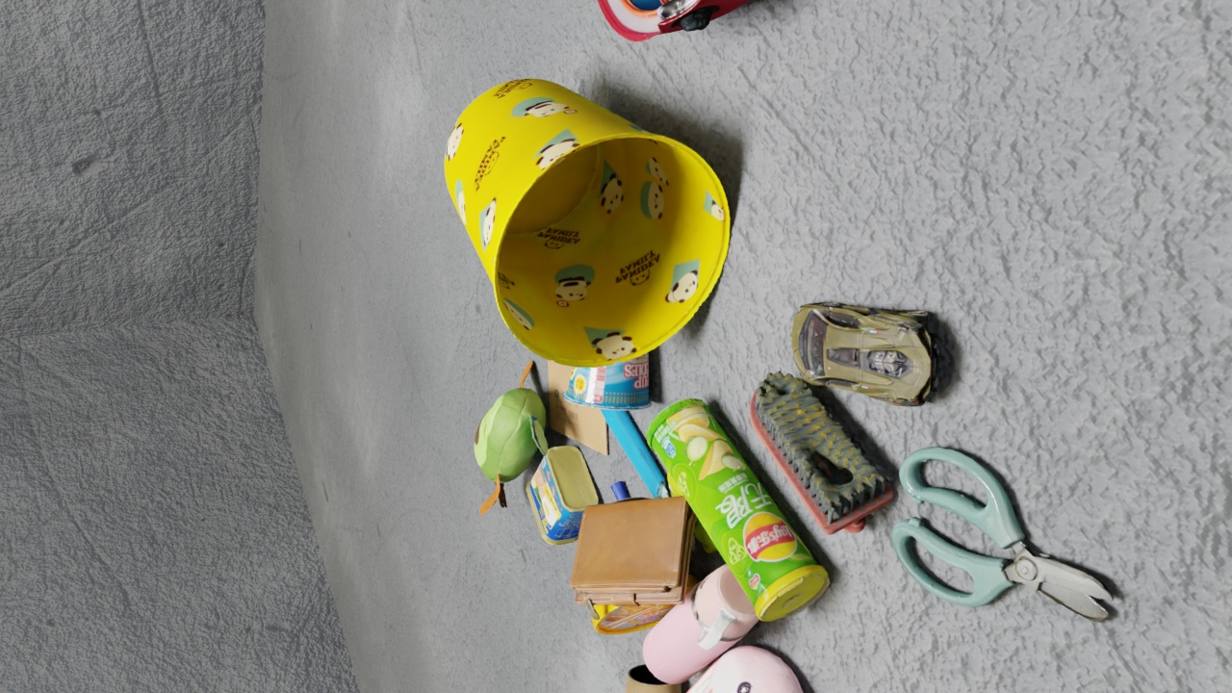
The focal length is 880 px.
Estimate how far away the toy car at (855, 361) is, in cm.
68.4
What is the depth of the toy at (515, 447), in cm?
119.9
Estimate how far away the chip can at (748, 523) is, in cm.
82.2
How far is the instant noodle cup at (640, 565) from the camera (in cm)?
95.9
